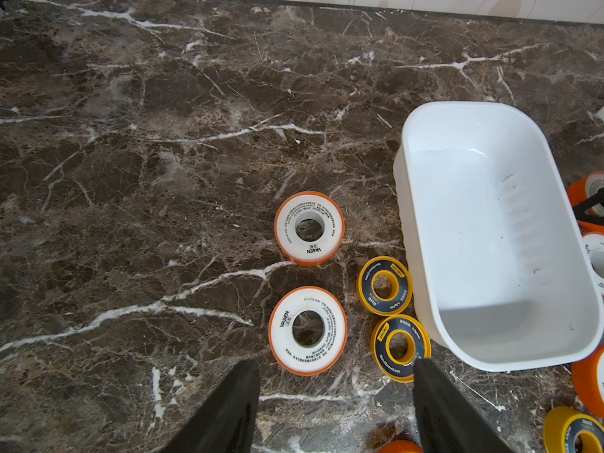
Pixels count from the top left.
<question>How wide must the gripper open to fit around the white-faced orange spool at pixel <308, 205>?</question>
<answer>71 millimeters</answer>
